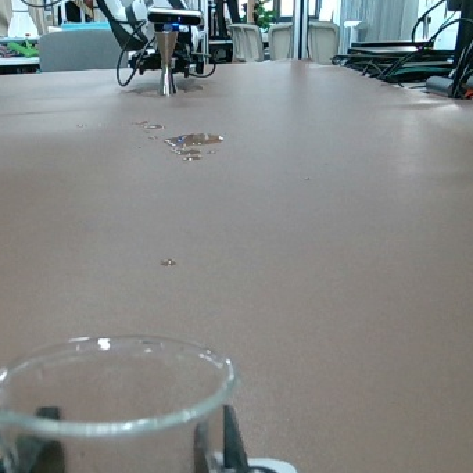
- Tell me how far the end effector's fingertips are from the cup near (147, 454). Give it in m. Number only.
= 0.039
